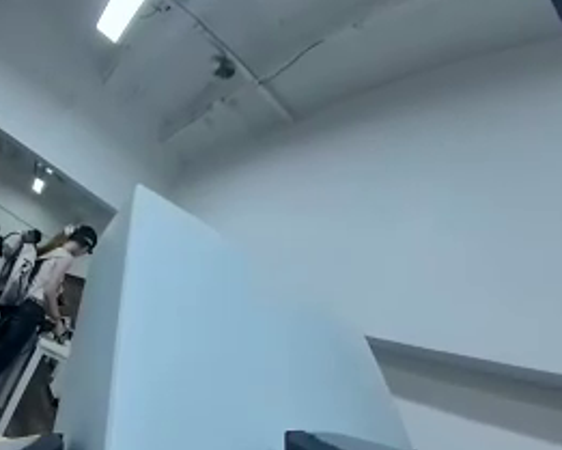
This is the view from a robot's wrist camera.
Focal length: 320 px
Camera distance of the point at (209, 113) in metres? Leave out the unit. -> 2.84
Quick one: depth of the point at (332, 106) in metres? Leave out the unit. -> 2.41
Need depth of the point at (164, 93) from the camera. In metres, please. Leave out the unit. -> 3.18
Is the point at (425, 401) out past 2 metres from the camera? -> Nope.
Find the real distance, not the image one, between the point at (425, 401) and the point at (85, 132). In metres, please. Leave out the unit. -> 3.52
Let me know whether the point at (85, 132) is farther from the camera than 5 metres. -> Nope.
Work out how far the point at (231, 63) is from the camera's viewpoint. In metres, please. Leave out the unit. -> 2.19
